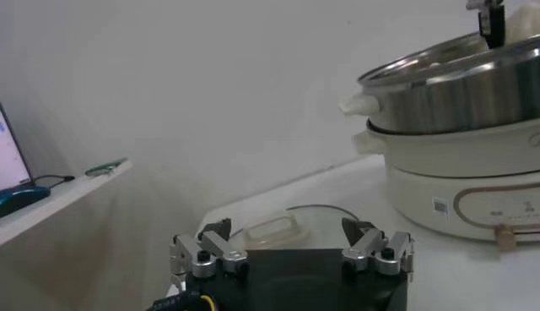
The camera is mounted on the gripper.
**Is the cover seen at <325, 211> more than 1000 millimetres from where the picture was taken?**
nope

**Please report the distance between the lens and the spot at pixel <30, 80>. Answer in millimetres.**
around 685 millimetres

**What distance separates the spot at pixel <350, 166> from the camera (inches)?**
around 27.5 inches

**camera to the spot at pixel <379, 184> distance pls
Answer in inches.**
around 21.9 inches

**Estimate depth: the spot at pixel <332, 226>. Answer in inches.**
around 18.7 inches

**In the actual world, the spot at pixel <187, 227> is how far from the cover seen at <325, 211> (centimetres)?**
around 44.0 centimetres

